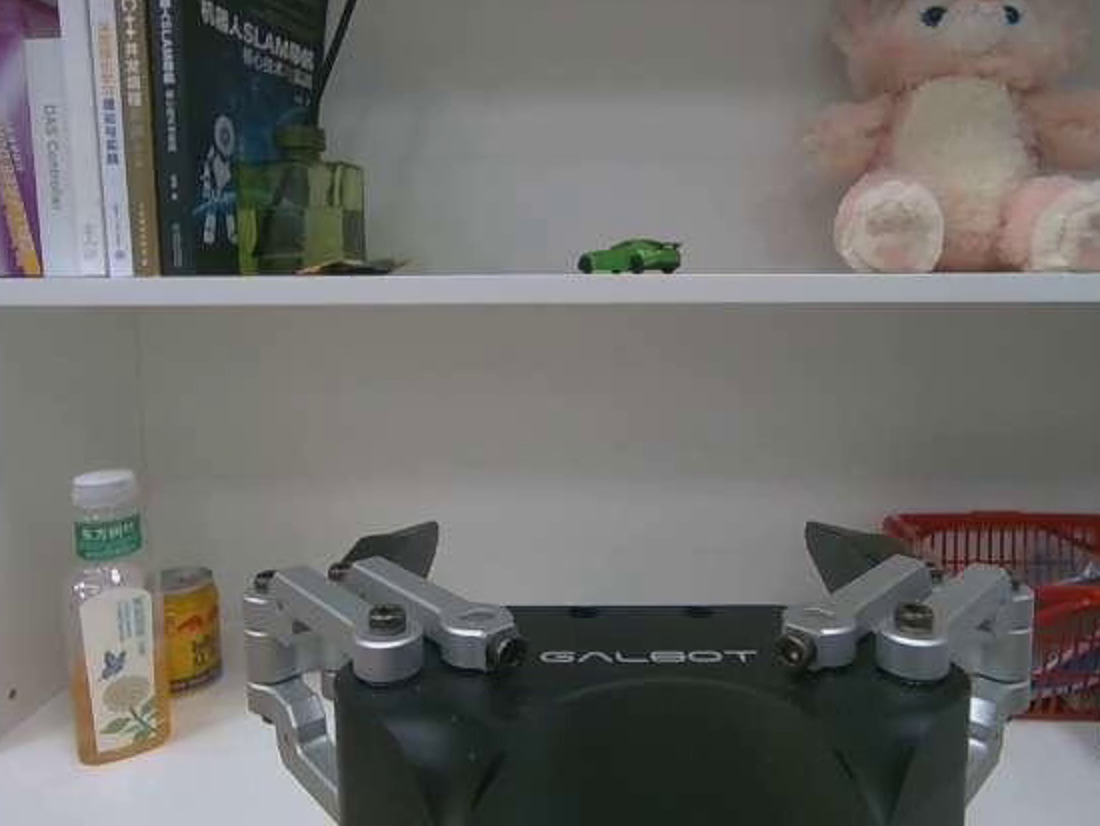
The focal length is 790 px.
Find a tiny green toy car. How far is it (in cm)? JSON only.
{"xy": [629, 257], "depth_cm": 55.5}
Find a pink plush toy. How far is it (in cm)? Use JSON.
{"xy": [969, 117], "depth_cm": 58.9}
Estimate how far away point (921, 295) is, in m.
0.494
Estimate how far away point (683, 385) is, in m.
0.747
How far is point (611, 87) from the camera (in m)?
0.716
